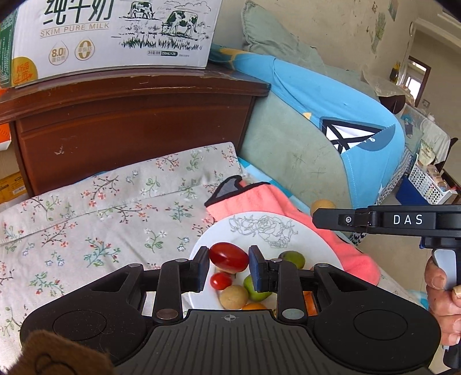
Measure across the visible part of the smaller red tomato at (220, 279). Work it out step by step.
Real size ≈ 1.9 cm
Opposite edges: (216, 272), (225, 288)
Size in the image = sqrt((225 - 216)^2 + (288 - 272)^2) = 18 px
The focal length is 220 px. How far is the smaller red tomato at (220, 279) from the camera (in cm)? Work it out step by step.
Depth = focal length * real size / size in the image = 220 * 1.9 / 18 = 23.2 cm
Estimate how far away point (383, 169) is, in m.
0.29
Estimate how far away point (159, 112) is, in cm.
30.6
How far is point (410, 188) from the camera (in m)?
1.25
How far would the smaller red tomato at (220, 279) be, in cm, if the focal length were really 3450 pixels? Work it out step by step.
Depth = focal length * real size / size in the image = 3450 * 1.9 / 18 = 364.2 cm
